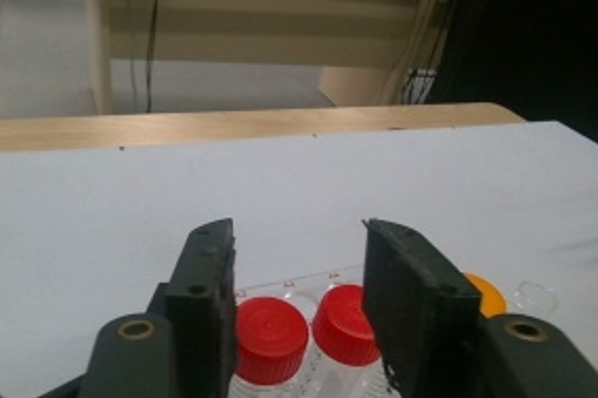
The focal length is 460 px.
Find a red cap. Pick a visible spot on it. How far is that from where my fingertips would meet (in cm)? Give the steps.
Where the fingertips would meet: at (292, 281), depth: about 11.4 cm
Red cap: at (271, 323), depth: about 10.9 cm
Ahead = object depth - fingertip depth = 10.9 - 11.4 = -0.5 cm
Right of the fingertips: about -0.5 cm
Down from the fingertips: about 1.0 cm
Straight-line distance = sqrt(ahead^2 + right^2 + down^2) = sqrt((-0.5)^2 + (-0.5)^2 + 1.0^2) = 1.2 cm
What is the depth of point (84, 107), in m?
1.877
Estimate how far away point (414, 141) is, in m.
0.513
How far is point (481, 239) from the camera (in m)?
0.387
